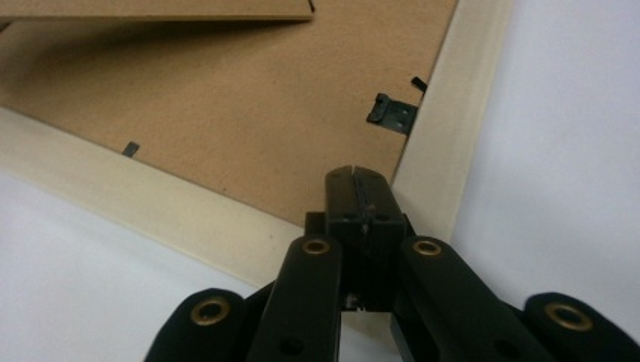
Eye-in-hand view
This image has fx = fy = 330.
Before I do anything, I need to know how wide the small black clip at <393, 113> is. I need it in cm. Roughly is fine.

2 centimeters

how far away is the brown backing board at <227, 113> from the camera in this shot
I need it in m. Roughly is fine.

0.15 meters

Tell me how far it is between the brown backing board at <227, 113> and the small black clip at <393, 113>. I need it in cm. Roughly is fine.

8 centimeters

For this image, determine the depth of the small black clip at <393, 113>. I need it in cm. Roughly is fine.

14 centimeters

